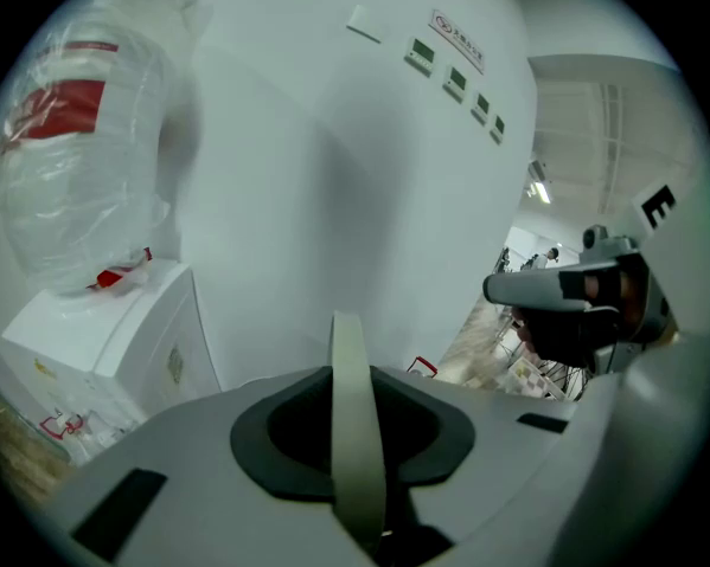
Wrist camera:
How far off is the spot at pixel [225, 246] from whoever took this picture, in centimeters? around 29.5 centimeters
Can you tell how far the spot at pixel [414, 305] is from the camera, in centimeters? around 61.2 centimeters
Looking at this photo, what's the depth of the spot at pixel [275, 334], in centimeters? around 43.5 centimeters
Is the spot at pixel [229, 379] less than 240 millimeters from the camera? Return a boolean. false
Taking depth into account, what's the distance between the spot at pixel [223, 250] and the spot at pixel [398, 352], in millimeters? around 718 millimeters
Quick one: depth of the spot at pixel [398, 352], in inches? around 28.7 inches
